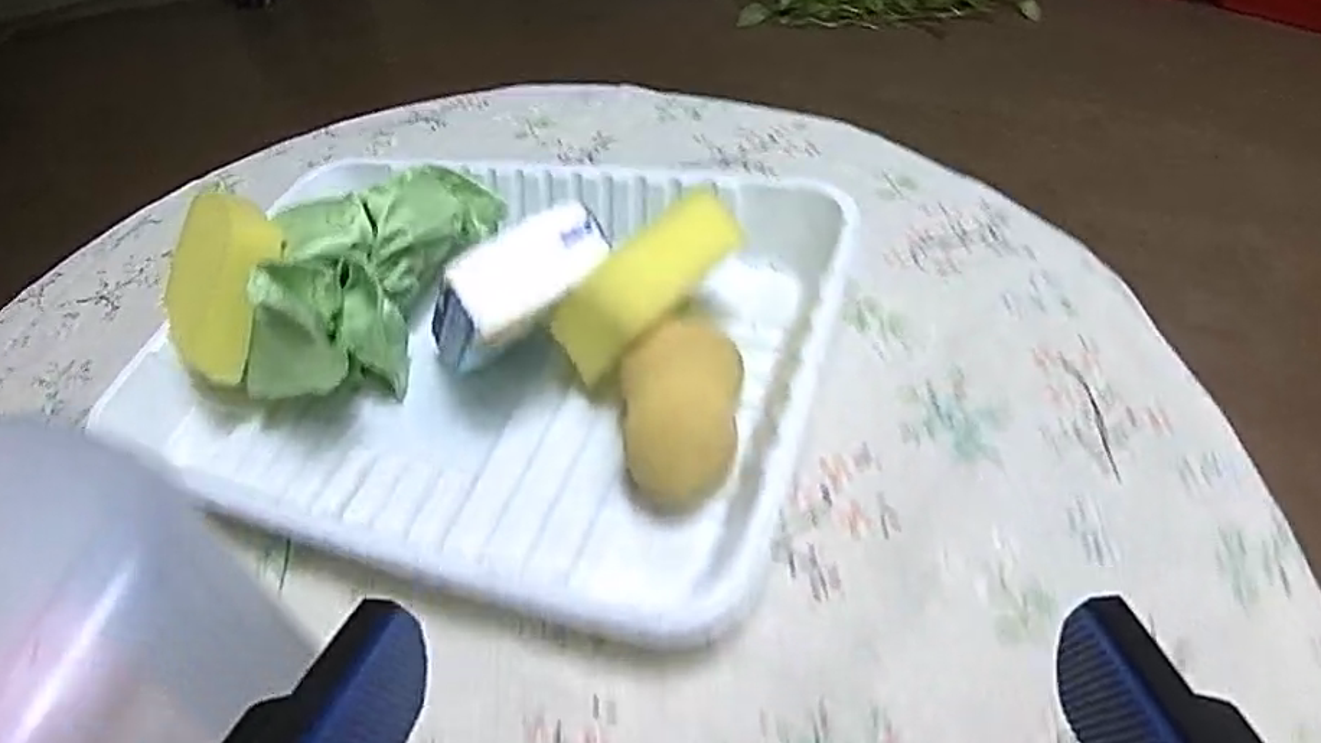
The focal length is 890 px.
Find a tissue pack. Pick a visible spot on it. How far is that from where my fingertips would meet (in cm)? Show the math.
Where the fingertips would meet: at (745, 613), depth: about 12.9 cm
Tissue pack: at (521, 283), depth: about 26.4 cm
Forward = object depth - fingertip depth = 26.4 - 12.9 = 13.5 cm
Right of the fingertips: about -6.7 cm
Down from the fingertips: about -6.3 cm
Distance = sqrt(forward^2 + right^2 + down^2) = sqrt(13.5^2 + (-6.7)^2 + (-6.3)^2) = 16.3 cm
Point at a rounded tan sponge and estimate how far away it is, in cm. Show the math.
Location: (684, 427)
Edges: (680, 310), (680, 515)
Span in the image = 515 - 310 = 205 px
Actual span: about 6.2 cm
Depth = focal length * actual span / span in the image = 890 * 6.2 / 205 = 26.9 cm
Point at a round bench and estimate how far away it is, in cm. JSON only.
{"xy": [1024, 462], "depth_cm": 26.9}
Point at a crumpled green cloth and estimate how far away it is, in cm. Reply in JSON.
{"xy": [361, 274], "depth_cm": 29.5}
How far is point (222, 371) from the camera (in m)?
0.286
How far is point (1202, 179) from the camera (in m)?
1.134
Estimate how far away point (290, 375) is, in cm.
28.1
